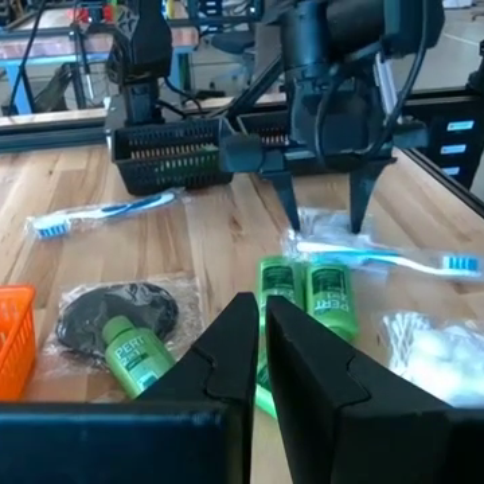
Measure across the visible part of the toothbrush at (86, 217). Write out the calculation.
Actual size ~ 16.3 cm
Endpoints: (35, 230), (176, 195)
Size in the image = sqrt((176 - 35)**2 + (230 - 195)**2) = 145 px
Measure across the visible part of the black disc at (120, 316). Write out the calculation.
Actual size ~ 9.6 cm
Endpoints: (58, 336), (174, 300)
Size in the image = sqrt((174 - 58)**2 + (336 - 300)**2) = 121 px
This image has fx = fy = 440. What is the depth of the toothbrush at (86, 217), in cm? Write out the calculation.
Depth = focal length * actual size / size in the image = 440 * 16.3 / 145 = 49.5 cm
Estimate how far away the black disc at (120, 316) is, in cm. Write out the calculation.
Depth = focal length * actual size / size in the image = 440 * 9.6 / 121 = 34.9 cm
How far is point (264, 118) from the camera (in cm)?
63.0
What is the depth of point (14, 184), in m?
0.58
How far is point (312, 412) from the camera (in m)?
0.07
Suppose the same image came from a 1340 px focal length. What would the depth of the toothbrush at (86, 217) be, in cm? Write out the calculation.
Depth = focal length * actual size / size in the image = 1340 * 16.3 / 145 = 150.6 cm
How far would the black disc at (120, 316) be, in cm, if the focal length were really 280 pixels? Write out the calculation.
Depth = focal length * actual size / size in the image = 280 * 9.6 / 121 = 22.2 cm
